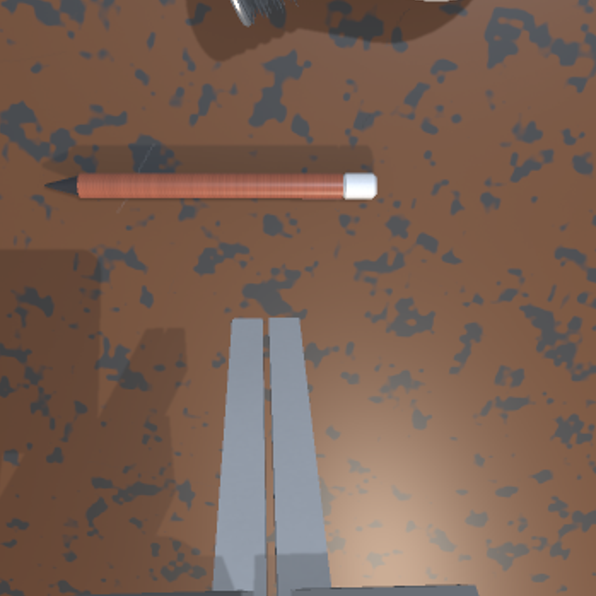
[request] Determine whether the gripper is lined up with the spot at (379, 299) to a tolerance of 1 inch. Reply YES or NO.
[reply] NO
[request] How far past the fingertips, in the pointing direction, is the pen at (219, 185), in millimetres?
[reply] Around 107 millimetres
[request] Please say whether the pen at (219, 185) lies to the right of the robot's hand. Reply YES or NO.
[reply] NO
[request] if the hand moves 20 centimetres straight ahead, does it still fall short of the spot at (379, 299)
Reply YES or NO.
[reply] NO
